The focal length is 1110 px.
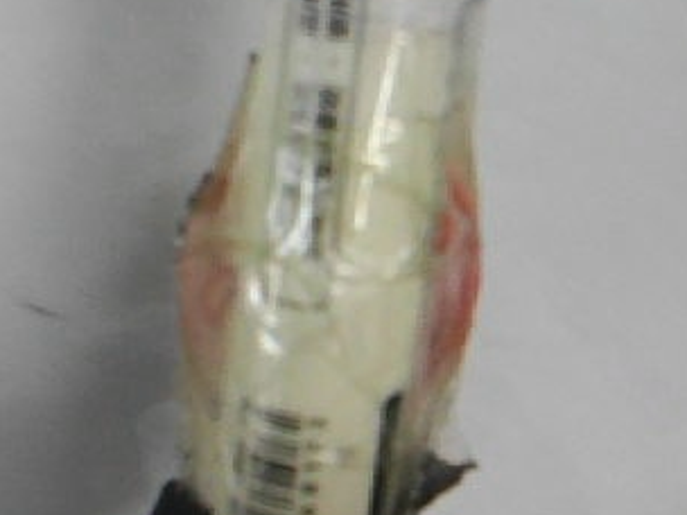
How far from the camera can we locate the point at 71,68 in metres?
0.123

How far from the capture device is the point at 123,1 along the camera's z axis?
123mm

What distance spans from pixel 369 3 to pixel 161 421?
8.7 cm

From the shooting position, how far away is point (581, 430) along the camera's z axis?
0.189 metres

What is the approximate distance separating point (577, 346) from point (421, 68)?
109mm

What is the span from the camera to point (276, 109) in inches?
3.15

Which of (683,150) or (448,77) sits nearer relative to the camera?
(448,77)

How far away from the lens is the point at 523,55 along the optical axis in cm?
15.0

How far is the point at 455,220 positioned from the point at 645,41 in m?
0.080

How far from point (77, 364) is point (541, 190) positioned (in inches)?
2.74

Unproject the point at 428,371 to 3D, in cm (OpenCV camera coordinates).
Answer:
(0.7, 0.9, 9.0)

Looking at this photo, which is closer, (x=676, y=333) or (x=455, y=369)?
(x=455, y=369)

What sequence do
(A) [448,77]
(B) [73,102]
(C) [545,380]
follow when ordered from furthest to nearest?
(C) [545,380]
(B) [73,102]
(A) [448,77]

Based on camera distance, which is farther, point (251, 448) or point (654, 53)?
point (654, 53)

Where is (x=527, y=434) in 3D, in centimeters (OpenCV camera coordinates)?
(3.0, 2.9, 18.4)

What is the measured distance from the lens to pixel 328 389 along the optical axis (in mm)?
82

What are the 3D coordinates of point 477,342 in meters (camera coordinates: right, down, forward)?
(0.020, 0.013, 0.169)

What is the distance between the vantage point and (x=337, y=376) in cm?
8.2

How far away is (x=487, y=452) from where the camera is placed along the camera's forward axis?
0.182 m

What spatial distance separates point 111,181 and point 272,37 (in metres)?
0.056

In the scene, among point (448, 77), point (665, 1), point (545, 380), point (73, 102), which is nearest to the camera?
point (448, 77)

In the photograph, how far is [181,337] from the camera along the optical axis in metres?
0.093
